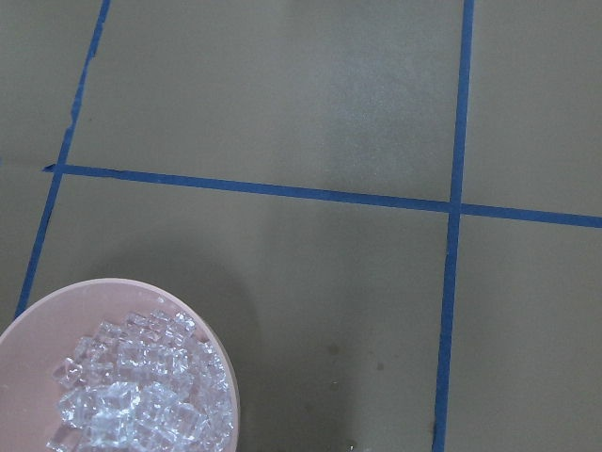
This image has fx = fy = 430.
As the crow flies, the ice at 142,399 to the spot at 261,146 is 0.254 m.
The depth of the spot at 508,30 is 0.442 m.
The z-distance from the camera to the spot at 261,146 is 0.442 m.
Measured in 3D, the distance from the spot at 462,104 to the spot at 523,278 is 0.176 m.
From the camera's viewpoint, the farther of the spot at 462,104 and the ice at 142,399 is the spot at 462,104.
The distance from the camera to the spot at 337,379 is 0.383 m.
